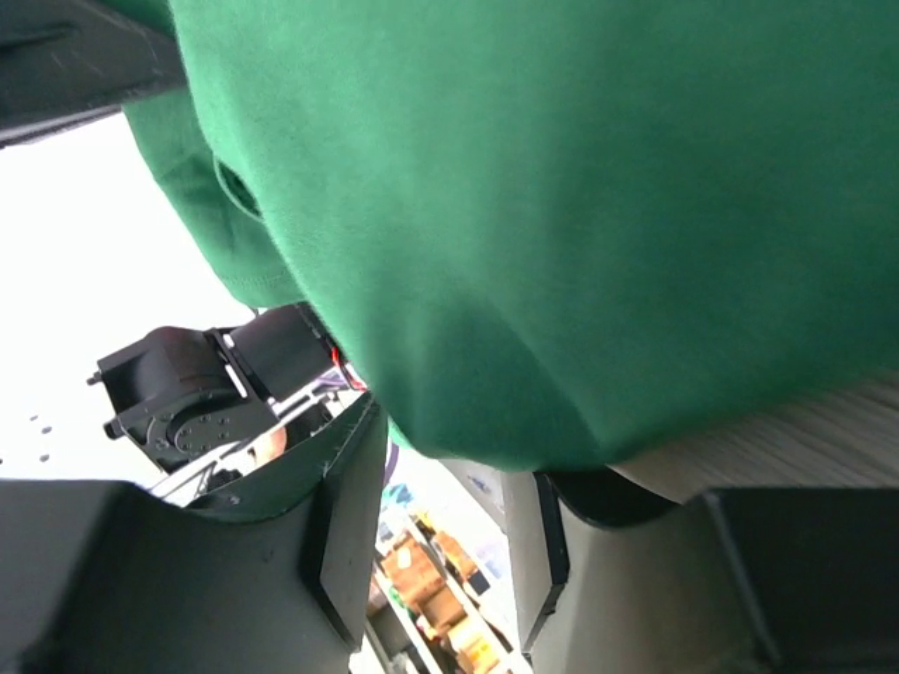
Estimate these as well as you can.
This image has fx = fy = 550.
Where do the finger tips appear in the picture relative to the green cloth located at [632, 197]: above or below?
Below.
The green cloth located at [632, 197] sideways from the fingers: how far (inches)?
Right: 0.9 inches.
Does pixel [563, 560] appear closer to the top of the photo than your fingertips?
No.
